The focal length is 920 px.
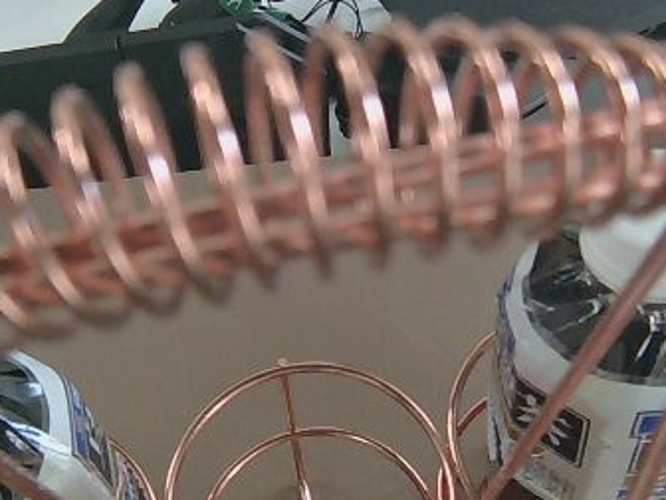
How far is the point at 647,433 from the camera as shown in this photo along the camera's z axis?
0.225 m

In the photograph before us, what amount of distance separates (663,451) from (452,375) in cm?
28.9

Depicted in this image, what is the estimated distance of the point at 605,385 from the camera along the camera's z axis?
0.216 metres

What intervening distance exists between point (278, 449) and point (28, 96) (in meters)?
0.229

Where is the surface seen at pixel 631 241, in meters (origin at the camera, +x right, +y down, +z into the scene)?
(0.062, -0.002, 0.195)

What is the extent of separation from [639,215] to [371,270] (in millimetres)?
365

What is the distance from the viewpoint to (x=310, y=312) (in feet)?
1.420

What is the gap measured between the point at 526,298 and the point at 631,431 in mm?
39

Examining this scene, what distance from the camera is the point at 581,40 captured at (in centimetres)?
7.5

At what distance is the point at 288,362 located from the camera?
16.54 inches

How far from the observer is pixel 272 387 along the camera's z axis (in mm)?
412

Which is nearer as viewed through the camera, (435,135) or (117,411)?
(435,135)

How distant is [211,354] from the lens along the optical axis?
423 millimetres

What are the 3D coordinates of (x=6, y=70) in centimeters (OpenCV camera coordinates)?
(-16.5, -9.1, 46.0)

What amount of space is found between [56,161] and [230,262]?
19 millimetres

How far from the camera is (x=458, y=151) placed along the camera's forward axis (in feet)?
0.238

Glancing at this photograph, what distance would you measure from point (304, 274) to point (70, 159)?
0.373 meters

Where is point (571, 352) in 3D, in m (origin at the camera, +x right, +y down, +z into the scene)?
(0.056, 0.024, 0.220)

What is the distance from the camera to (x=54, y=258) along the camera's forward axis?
0.237 feet

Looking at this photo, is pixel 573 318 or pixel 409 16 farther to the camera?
pixel 409 16

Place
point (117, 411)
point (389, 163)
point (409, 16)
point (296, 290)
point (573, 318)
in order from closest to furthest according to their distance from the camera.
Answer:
point (389, 163) → point (573, 318) → point (117, 411) → point (296, 290) → point (409, 16)

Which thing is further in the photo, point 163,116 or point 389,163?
point 163,116

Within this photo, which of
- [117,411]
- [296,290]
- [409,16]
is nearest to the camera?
[117,411]
